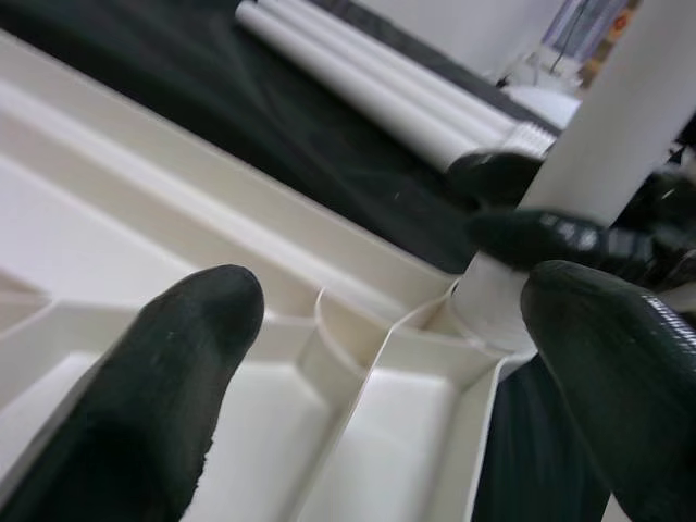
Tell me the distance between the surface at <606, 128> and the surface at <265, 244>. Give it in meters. My estimate is 0.181 m.
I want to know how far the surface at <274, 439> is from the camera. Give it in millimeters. I'd estimate 173 mm.
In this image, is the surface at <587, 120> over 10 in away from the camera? no
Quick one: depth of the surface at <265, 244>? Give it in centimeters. Estimated at 26.4 cm.
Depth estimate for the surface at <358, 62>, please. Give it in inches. It's roughly 20.0 in from the lens.
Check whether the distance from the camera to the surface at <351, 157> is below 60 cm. yes
